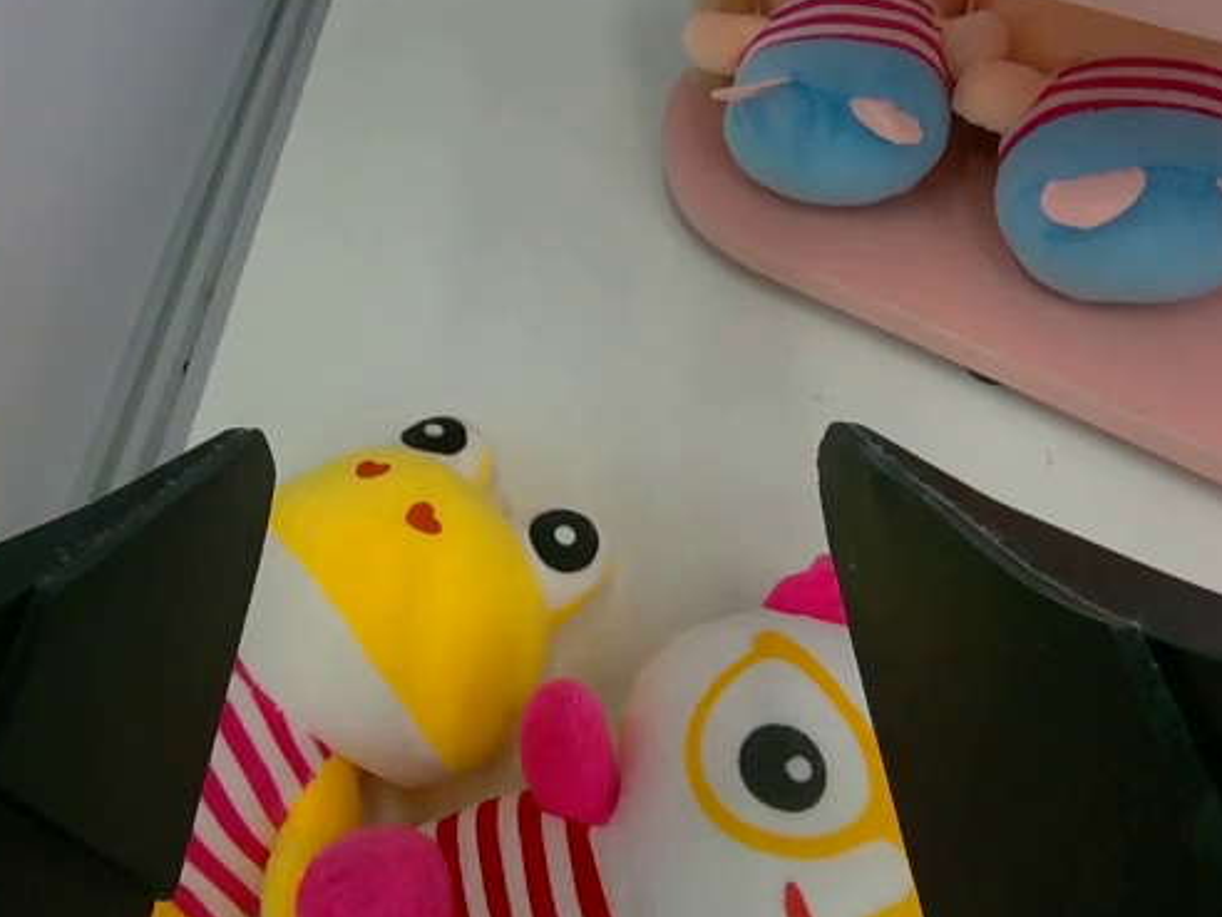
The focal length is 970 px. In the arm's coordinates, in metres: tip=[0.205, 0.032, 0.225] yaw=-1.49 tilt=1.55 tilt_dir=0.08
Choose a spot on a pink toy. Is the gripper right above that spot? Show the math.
Pink toy: at (738, 808)
Where the gripper would land: (621, 731)
Offset right in the image ≈ 0.028 m
Offset up in the image ≈ -0.023 m
Image right, in the arm's axes = (cos(yaw), sin(yaw)) = (cos(-1.49), sin(-1.49)) = (0.081, -0.997)
Image up, in the arm's axes = (-sin(yaw), cos(yaw)) = (0.997, 0.081)
Move = offset right * image right + offset up * image up = 0.028 * (0.081, -0.997) + (-0.023) * (0.997, 0.081) = (-0.021, -0.030) m
Target = tip + move = (0.205, 0.032) + (-0.021, -0.030) = (0.184, 0.002) m
Distance to move = sqrt((-0.021)^2 + (-0.030)^2) = 0.037 m
Lined up (within 0.02 m)? 0.037 >= 0.02, so no
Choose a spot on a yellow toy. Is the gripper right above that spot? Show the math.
Yellow toy: at (408, 610)
Where the gripper would land: (621, 731)
Offset right in the image ≈ -0.059 m
Offset up in the image ≈ 0.033 m
Image right, in the arm's axes = (cos(yaw), sin(yaw)) = (cos(-1.49), sin(-1.49)) = (0.081, -0.997)
Image up, in the arm's axes = (-sin(yaw), cos(yaw)) = (0.997, 0.081)
Move = offset right * image right + offset up * image up = -0.059 * (0.081, -0.997) + 0.033 * (0.997, 0.081) = (0.028, 0.061) m
Target = tip + move = (0.205, 0.032) + (0.028, 0.061) = (0.233, 0.093) m
Distance to move = sqrt(0.028^2 + 0.061^2) = 0.067 m
Lined up (within 0.02 m)? 0.067 >= 0.02, so no
